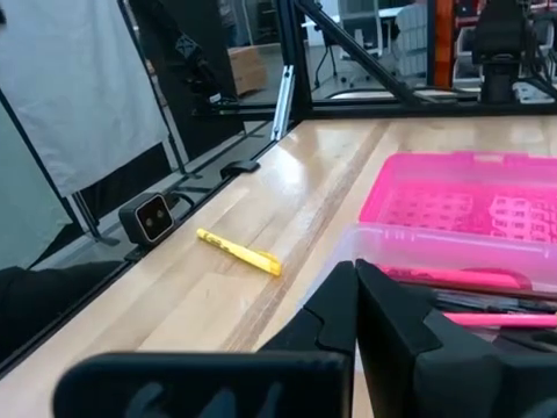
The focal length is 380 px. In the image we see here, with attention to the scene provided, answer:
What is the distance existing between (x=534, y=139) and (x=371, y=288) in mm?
507

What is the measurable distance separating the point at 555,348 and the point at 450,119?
446 millimetres

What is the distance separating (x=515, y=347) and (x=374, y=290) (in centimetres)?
19.6

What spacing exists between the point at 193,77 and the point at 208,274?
522mm

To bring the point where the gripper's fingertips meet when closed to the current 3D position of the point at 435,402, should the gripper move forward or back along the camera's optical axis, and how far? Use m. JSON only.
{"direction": "back", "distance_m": 0.059}

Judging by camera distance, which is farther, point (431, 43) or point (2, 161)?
point (431, 43)

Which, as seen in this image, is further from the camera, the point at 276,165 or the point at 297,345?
the point at 276,165

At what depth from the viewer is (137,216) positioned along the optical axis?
0.399 m

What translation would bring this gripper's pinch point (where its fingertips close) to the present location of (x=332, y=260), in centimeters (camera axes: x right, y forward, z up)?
(2.5, 21.1, -2.5)

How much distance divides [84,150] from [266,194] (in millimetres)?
1794

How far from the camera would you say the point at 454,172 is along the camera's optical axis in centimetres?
40.0

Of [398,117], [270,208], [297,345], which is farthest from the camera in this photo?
[398,117]

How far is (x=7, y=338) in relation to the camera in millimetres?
345

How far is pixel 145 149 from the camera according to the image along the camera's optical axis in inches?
90.02

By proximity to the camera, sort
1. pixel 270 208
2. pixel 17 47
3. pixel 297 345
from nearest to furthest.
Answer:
pixel 297 345
pixel 270 208
pixel 17 47

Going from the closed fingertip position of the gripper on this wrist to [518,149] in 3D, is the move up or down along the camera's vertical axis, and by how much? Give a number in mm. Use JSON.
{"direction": "up", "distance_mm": 96}

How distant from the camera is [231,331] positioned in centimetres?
29.6

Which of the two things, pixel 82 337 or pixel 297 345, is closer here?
pixel 297 345

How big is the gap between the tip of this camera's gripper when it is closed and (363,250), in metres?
0.230

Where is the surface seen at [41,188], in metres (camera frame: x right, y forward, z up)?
(-1.112, 1.884, 0.096)

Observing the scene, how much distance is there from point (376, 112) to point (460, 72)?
1.552 meters

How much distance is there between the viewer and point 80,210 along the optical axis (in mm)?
2019

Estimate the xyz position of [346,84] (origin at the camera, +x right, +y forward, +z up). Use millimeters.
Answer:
(616, 3348, 1124)

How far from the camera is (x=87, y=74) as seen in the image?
1.962 metres

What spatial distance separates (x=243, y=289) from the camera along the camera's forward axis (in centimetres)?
33.3

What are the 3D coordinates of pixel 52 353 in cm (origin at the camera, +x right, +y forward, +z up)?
(-17.8, 31.6, -11.5)

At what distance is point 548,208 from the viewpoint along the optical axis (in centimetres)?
33.5
